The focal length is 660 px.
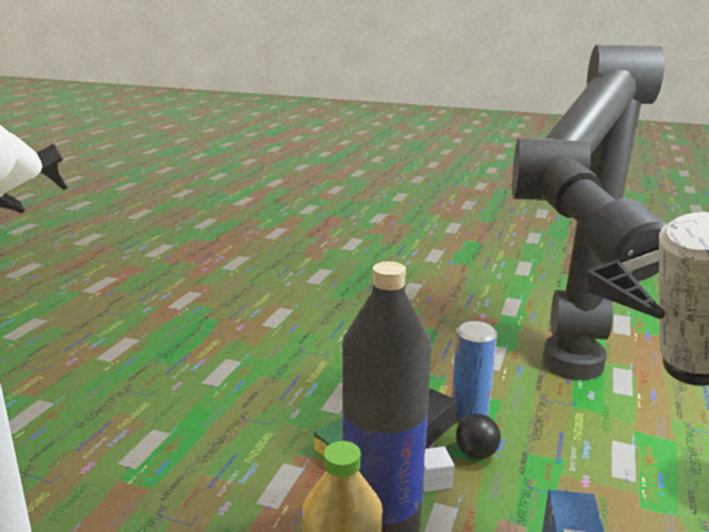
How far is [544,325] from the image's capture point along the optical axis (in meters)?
1.177

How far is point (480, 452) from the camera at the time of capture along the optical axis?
81.8 cm

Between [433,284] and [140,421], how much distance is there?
0.644 meters

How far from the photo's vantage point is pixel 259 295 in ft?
4.195

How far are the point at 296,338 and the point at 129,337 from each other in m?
0.283

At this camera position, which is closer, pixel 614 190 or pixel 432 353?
pixel 614 190

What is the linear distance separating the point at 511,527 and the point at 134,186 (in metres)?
1.563

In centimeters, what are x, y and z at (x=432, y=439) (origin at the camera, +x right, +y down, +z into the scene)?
(10.2, 22.7, 86.9)

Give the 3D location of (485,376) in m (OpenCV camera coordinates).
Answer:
(0.175, 0.147, 0.884)

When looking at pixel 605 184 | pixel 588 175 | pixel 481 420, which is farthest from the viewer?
pixel 605 184

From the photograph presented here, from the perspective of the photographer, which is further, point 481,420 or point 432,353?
point 432,353

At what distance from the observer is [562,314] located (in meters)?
0.988

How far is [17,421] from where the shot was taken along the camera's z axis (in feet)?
2.979

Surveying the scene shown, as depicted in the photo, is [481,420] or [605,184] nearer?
[481,420]

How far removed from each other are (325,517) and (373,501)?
0.147 ft

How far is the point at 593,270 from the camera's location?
602mm

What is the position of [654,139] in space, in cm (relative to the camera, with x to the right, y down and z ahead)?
(117.3, -49.6, 259.6)

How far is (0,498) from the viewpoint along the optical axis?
0.314 meters

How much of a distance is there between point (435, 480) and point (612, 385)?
0.373 m

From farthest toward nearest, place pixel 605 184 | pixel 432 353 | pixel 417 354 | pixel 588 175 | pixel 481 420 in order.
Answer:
pixel 432 353, pixel 605 184, pixel 481 420, pixel 588 175, pixel 417 354

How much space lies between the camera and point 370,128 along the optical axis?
2744mm

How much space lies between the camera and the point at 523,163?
29.55 inches

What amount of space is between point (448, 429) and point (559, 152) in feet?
1.295
